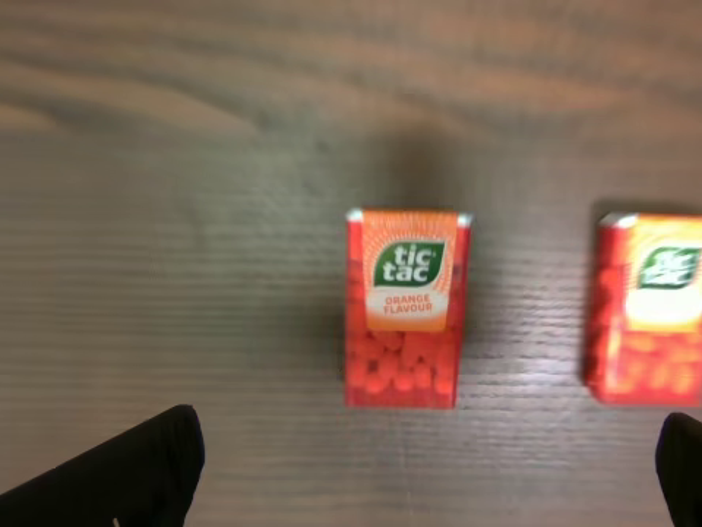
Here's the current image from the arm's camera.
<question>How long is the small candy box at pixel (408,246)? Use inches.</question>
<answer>Best guess, 2.6 in.</answer>
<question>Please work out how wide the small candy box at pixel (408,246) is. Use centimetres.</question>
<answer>Close to 3.7 cm.</answer>
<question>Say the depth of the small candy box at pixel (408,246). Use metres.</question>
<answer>About 0.146 m from the camera.</answer>
